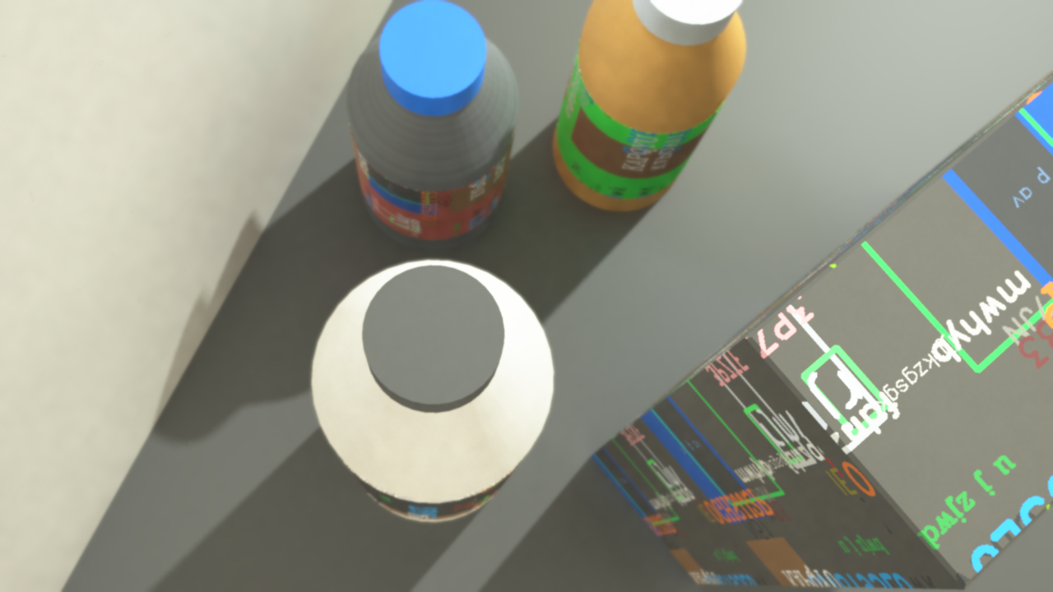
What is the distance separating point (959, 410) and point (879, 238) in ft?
0.114

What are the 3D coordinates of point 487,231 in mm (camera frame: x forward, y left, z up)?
(429, 15, 24)

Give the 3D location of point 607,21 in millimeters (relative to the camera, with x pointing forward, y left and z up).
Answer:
(339, -24, 82)

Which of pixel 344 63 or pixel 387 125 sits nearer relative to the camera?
pixel 387 125

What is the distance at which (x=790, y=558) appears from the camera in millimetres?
281

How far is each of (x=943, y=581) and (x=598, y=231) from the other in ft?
0.798

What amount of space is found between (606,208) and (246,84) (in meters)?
0.152

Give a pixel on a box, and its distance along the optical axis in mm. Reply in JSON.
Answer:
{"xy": [876, 394], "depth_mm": 207}

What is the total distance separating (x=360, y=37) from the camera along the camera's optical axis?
16.88 inches

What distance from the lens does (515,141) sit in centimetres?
43.8

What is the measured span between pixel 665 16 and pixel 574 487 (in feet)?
0.579

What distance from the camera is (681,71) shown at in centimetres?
33.2

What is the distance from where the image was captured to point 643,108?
34.4cm

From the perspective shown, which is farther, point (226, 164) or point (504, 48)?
point (504, 48)

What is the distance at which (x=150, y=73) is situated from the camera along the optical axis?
27.0cm

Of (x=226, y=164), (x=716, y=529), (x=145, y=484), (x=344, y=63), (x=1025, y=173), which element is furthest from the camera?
(x=344, y=63)

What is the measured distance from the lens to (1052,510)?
0.420 meters

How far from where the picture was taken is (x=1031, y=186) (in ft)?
0.720
